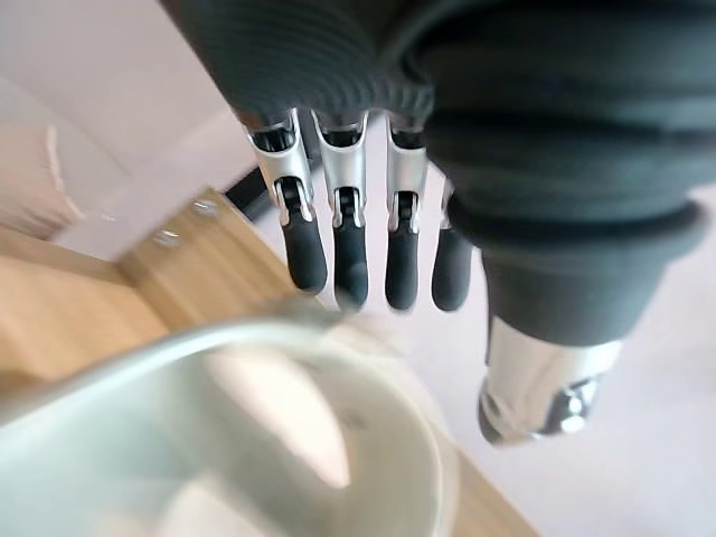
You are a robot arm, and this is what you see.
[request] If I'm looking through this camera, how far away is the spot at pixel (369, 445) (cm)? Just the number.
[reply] 13.5
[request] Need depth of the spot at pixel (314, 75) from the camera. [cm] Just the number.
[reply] 5.8
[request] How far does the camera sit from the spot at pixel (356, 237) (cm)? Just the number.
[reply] 15.1
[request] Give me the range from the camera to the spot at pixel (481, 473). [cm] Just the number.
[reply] 16.2
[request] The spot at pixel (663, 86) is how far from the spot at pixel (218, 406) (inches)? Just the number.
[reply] 5.4
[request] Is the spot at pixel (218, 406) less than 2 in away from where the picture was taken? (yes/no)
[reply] no
